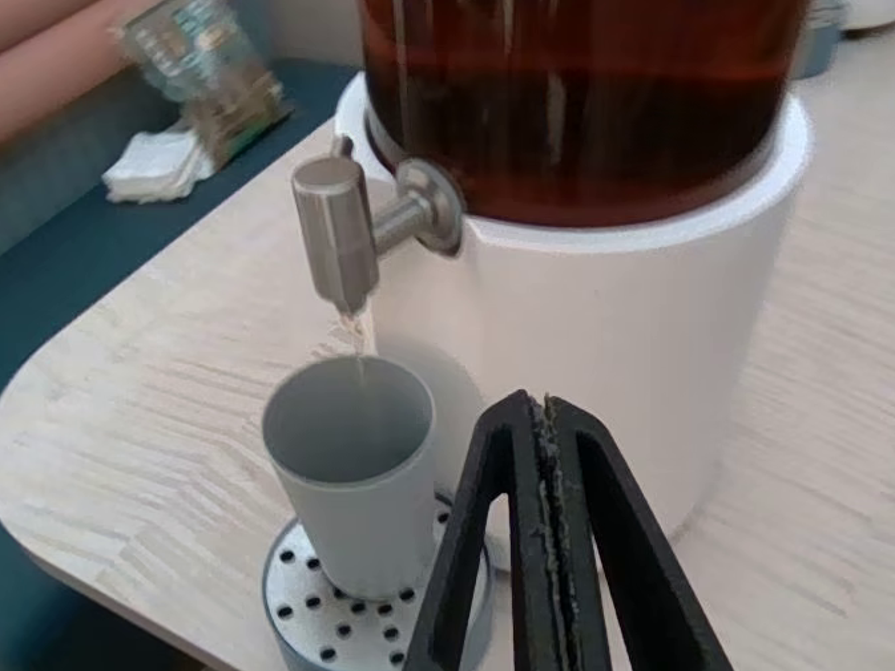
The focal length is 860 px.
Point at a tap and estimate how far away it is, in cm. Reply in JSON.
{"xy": [351, 235], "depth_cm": 30.3}
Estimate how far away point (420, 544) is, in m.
0.415
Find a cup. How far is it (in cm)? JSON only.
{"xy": [351, 415], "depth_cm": 40.4}
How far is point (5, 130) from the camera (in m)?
1.165
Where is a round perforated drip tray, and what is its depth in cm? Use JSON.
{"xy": [345, 634], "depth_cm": 42.8}
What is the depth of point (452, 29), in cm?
28.7
